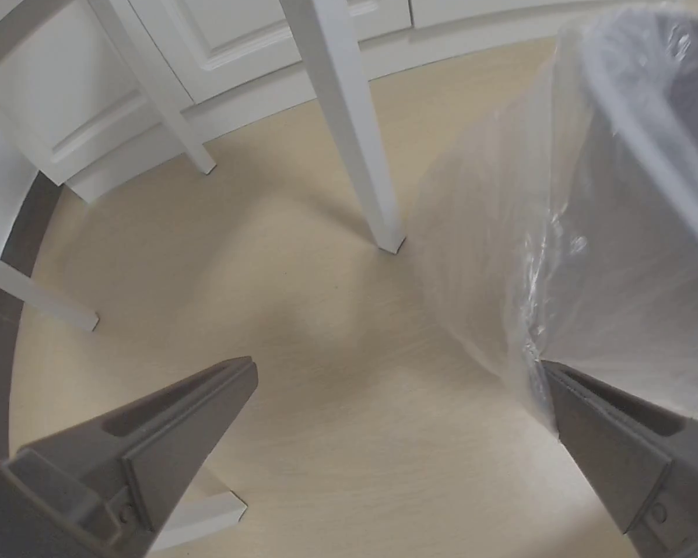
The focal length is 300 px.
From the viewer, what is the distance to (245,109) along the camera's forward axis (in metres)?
0.49

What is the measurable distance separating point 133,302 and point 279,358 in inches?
10.78

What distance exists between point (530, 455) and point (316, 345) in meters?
0.23

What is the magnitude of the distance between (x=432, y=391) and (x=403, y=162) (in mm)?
287

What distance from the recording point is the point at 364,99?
6.59 inches

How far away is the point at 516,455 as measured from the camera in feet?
0.75

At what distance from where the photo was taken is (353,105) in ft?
0.54

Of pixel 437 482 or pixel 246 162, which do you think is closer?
pixel 437 482

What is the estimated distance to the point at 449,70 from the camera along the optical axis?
439mm

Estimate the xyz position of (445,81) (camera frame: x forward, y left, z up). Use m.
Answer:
(0.429, -0.163, 0.338)

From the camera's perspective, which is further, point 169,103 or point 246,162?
point 246,162

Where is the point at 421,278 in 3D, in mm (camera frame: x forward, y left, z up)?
(316, -76, 0)

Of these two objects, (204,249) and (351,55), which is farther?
(204,249)

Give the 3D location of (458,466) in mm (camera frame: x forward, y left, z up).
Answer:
(242, -90, -171)

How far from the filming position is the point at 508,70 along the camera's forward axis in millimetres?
401

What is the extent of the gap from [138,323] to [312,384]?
28.6 cm

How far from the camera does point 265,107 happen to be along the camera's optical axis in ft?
1.62

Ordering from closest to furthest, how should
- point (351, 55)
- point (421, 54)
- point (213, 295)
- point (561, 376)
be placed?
point (561, 376) → point (351, 55) → point (213, 295) → point (421, 54)

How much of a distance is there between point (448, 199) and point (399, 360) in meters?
0.20

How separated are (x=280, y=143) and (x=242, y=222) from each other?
0.515 feet

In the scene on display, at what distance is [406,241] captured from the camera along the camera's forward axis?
0.34 metres

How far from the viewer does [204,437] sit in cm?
7.9

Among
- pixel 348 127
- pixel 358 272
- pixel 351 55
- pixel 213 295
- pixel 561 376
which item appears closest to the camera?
pixel 561 376
